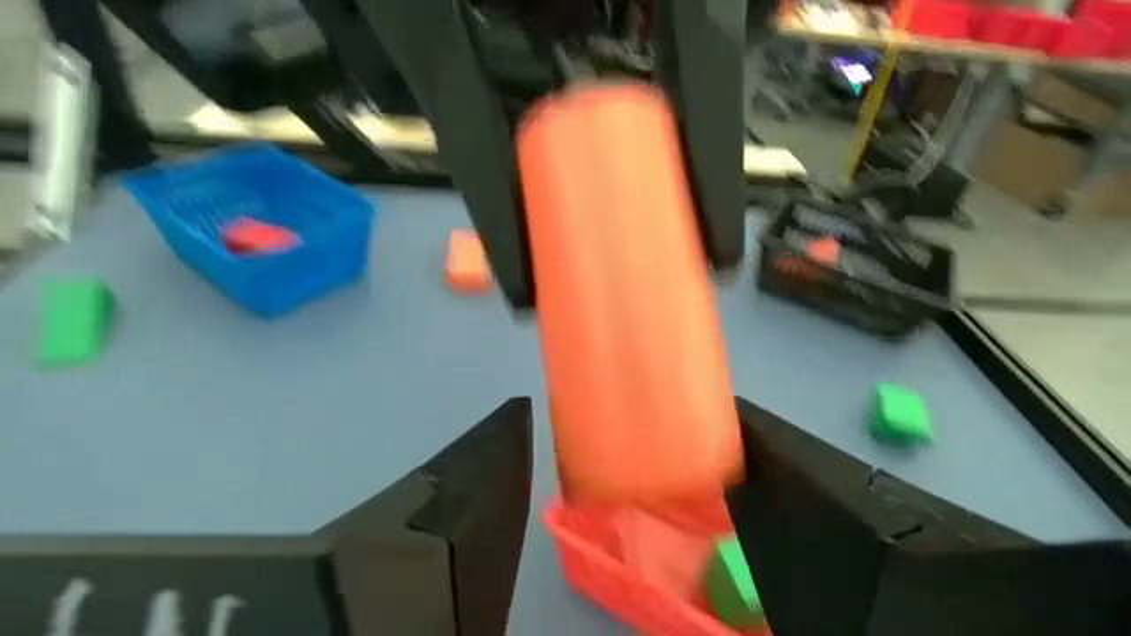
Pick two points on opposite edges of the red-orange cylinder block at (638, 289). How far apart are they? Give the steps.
Actual size ≈ 2.8 cm
Edges: (537, 304), (708, 280)
Apparent size = √((708 - 537)² + (304 - 280)²) = 173 px
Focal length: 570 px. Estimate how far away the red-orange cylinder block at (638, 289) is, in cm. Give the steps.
Depth = focal length × actual size / apparent size = 570 × 2.8 / 173 = 9.2 cm
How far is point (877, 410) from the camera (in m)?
0.37
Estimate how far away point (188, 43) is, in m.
0.13
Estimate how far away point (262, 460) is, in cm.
30.3
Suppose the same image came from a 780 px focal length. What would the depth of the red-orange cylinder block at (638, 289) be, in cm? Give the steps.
Depth = focal length × actual size / apparent size = 780 × 2.8 / 173 = 12.6 cm
